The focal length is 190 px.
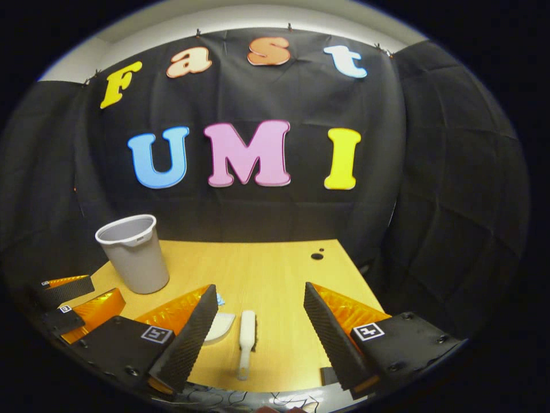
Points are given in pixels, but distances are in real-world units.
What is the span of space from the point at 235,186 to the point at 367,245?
0.798m

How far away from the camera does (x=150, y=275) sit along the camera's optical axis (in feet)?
1.411

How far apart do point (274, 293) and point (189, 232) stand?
52.3cm

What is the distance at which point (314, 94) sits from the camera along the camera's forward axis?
590 mm

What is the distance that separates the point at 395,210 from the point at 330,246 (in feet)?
1.425

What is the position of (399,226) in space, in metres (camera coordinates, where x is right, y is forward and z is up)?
(0.677, 0.826, -0.113)

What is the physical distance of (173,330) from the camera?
6.4cm

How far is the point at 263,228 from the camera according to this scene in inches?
32.73

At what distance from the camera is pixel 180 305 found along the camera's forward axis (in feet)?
0.298

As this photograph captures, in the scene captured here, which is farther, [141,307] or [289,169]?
[289,169]

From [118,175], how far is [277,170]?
748 mm

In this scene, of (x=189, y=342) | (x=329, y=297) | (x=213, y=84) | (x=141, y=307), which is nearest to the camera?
(x=189, y=342)

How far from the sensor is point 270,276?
2.030 ft

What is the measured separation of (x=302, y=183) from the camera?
75.2 centimetres

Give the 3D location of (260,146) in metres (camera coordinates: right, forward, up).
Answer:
(-0.050, 0.672, 0.262)

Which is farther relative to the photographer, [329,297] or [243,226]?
[243,226]

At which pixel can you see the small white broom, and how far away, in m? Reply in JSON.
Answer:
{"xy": [247, 335], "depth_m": 0.316}

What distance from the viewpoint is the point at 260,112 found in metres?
0.613
